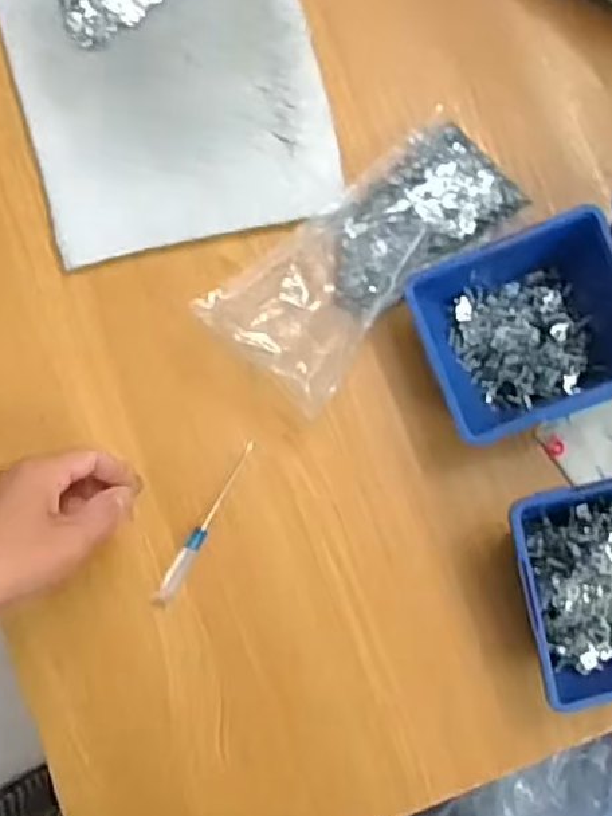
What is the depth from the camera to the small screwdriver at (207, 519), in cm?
56.3
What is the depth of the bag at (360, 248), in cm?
57.3
